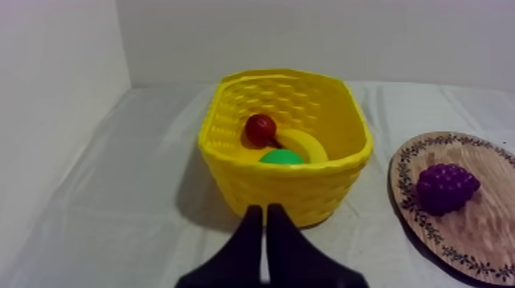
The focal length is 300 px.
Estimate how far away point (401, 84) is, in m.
0.625
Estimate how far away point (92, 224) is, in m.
0.346
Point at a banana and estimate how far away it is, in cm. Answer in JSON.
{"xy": [303, 143], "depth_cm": 43.2}
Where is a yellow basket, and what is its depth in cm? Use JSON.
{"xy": [306, 188], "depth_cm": 27.4}
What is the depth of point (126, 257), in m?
0.304
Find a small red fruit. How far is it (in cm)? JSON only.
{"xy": [260, 128], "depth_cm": 43.9}
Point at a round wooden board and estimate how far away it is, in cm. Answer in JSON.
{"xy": [475, 230], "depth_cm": 28.4}
